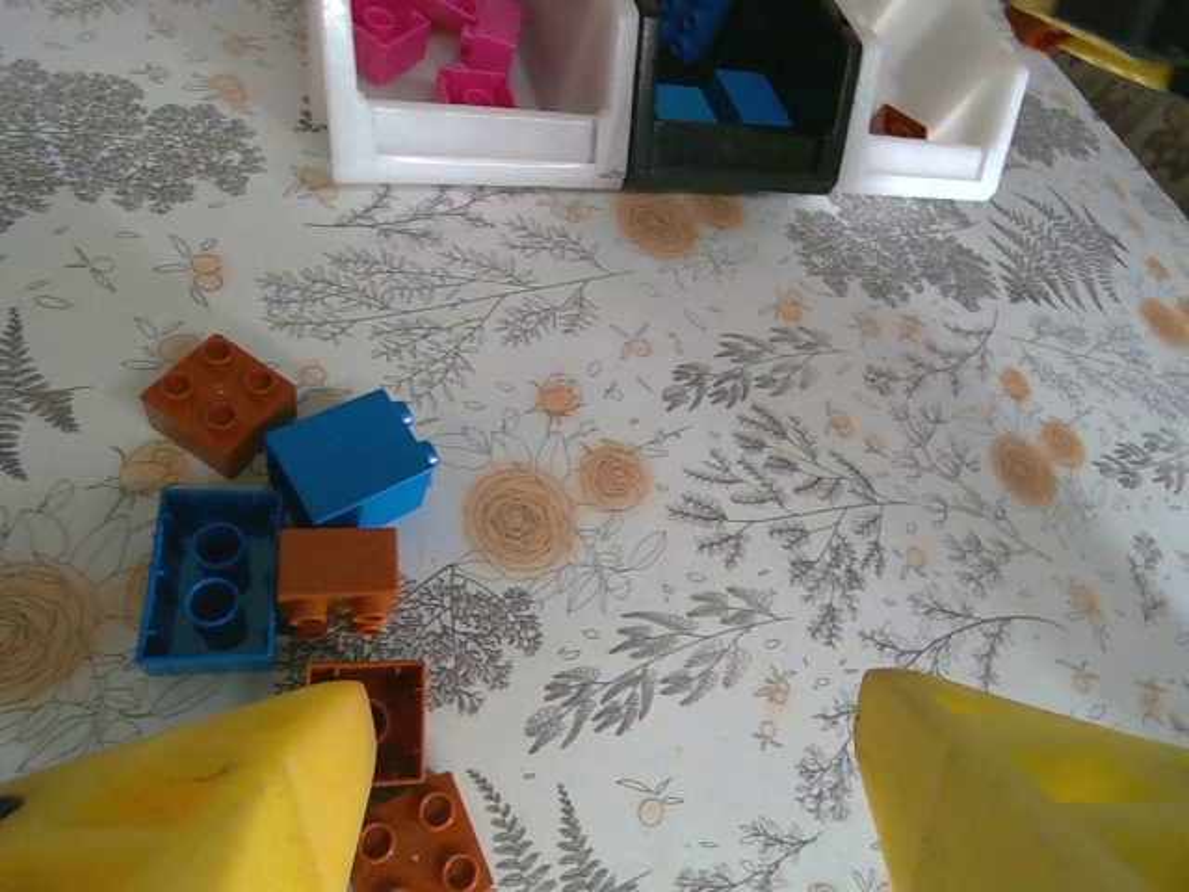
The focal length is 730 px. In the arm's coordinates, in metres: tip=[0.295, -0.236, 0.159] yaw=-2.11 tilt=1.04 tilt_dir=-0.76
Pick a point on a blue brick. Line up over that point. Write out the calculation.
Blue brick: at (753, 103)
Spot straight below the gripper: (458, 800)
Error right in the picture ≈ 0.114 m
Error up in the picture ≈ 0.319 m
Picture right, in the arm's axes = (cos(yaw), sin(yaw)) = (cos(-2.11), sin(-2.11)) = (-0.513, -0.858)
Picture up, in the arm's axes = (-sin(yaw), cos(yaw)) = (0.858, -0.513)
Move = error right × picture right + error up × picture up = 0.114 × (-0.513, -0.858) + 0.319 × (0.858, -0.513) = (0.215, -0.261) m
Target = tip + move = (0.295, -0.236) + (0.215, -0.261) = (0.510, -0.497) m
Distance to move = √(0.215² + (-0.261)²) = 0.338 m
Lined up to begin with (within 0.02 m)? 0.338 ≥ 0.02, so no
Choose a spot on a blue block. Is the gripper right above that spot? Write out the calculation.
Blue block: at (209, 621)
Spot straight below the gripper: (458, 800)
Error right in the picture ≈ -0.070 m
Error up in the picture ≈ 0.041 m
Picture right, in the arm's axes = (cos(yaw), sin(yaw)) = (cos(-2.11), sin(-2.11)) = (-0.513, -0.858)
Picture up, in the arm's axes = (-sin(yaw), cos(yaw)) = (0.858, -0.513)
Move = error right × picture right + error up × picture up = -0.070 × (-0.513, -0.858) + 0.041 × (0.858, -0.513) = (0.071, 0.039) m
Target = tip + move = (0.295, -0.236) + (0.071, 0.039) = (0.366, -0.197) m
Distance to move = √(0.071² + 0.039²) = 0.081 m
Lined up (within 0.02 m)? 0.081 ≥ 0.02, so no
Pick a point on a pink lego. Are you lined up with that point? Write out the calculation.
Pink lego: at (489, 41)
Spot straight below the gripper: (458, 800)
Error right in the picture ≈ -0.020 m (measured in the arm's xy plane; from this camera angle, the point appears right of the landing spot)
Error up in the picture ≈ 0.303 m
Picture right, in the arm's axes = (cos(yaw), sin(yaw)) = (cos(-2.11), sin(-2.11)) = (-0.513, -0.858)
Picture up, in the arm's axes = (-sin(yaw), cos(yaw)) = (0.858, -0.513)
Move = error right × picture right + error up × picture up = -0.020 × (-0.513, -0.858) + 0.303 × (0.858, -0.513) = (0.270, -0.138) m
Target = tip + move = (0.295, -0.236) + (0.270, -0.138) = (0.565, -0.374) m
Distance to move = √(0.270² + (-0.138)²) = 0.303 m
Lined up (within 0.02 m)? 0.303 ≥ 0.02, so no
